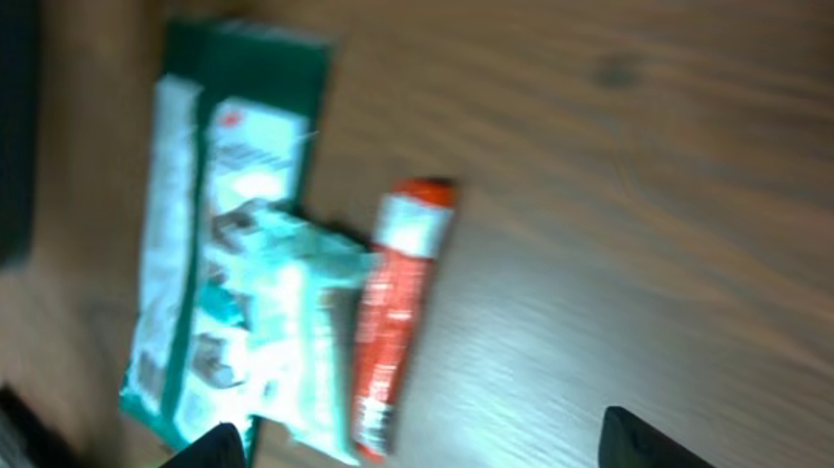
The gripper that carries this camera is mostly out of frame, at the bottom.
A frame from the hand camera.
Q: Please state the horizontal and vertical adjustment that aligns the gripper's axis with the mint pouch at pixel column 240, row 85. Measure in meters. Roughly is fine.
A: Move 0.10 m to the left and 0.05 m up.
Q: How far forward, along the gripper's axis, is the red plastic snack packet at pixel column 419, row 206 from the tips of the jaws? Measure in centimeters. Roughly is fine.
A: It's 16 cm.
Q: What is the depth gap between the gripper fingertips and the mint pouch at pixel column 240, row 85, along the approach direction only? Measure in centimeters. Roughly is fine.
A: Around 24 cm forward.
